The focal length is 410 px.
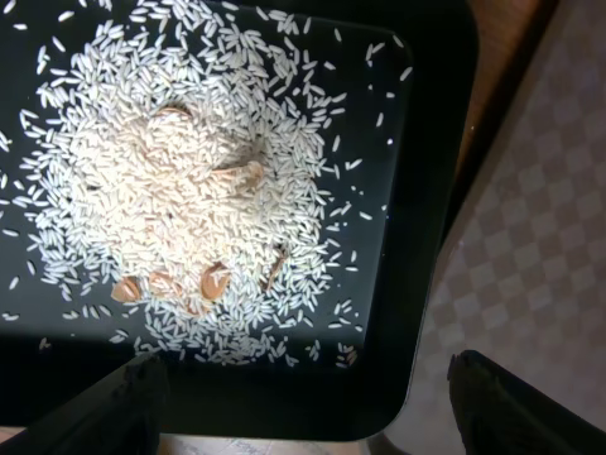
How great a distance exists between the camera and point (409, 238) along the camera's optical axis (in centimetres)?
18.0

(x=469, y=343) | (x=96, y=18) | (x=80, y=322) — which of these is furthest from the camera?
(x=469, y=343)

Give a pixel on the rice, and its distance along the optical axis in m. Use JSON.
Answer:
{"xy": [183, 215], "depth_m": 0.181}

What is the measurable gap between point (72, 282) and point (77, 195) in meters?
0.042

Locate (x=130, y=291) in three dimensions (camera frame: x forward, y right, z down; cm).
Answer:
(19.2, -8.1, 3.0)

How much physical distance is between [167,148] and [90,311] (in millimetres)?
87

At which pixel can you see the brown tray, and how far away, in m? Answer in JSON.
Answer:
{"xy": [556, 254], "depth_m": 0.207}

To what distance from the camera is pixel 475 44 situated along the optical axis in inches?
5.55

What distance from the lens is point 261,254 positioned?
0.192 metres

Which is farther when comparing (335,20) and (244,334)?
(244,334)

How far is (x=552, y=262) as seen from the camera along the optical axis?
0.208 m

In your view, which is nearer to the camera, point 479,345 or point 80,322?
point 80,322

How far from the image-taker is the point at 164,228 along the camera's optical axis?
18.3 centimetres

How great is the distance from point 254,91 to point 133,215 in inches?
2.99

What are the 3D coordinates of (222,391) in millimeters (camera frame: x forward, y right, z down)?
(194, -38, 78)

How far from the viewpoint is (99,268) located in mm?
188

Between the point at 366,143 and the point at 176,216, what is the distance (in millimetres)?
91

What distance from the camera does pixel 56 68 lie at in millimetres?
169

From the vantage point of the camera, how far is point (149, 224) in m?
0.182
